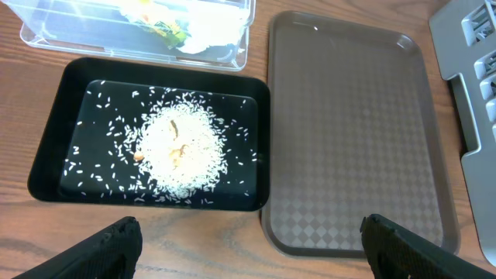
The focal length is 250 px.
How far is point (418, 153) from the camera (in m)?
0.420
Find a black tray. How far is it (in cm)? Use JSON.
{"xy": [238, 99], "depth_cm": 39.2}
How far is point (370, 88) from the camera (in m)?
0.445
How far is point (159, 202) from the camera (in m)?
0.324
